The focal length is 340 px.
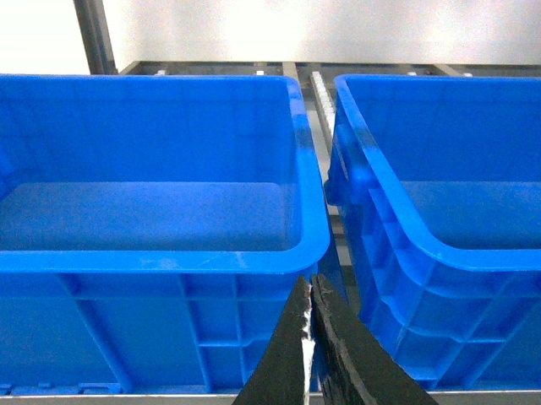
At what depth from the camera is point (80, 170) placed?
501 mm

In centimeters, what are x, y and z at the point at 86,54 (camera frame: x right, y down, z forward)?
(-47.1, -39.3, 84.1)

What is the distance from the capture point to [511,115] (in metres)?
0.452

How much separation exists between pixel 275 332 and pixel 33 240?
464 millimetres

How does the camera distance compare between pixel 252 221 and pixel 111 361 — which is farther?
pixel 252 221

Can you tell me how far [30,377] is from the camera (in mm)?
253

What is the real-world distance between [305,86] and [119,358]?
82.7cm

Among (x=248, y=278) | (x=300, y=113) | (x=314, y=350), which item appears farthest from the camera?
(x=300, y=113)

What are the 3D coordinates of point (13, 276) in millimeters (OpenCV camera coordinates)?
(-134, 33, 174)

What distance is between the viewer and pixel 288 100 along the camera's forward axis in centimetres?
37.4

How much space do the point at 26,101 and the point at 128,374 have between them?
15.02 inches

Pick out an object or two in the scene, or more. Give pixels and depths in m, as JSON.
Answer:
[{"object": "roller strip", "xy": [319, 97], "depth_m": 0.840}]

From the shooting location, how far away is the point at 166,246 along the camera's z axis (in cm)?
42.4

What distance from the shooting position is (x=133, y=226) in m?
0.448

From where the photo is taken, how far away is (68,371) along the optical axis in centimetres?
24.6

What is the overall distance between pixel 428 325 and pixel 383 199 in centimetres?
8.8

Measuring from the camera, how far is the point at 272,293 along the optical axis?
0.187 meters

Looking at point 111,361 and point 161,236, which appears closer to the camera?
point 111,361
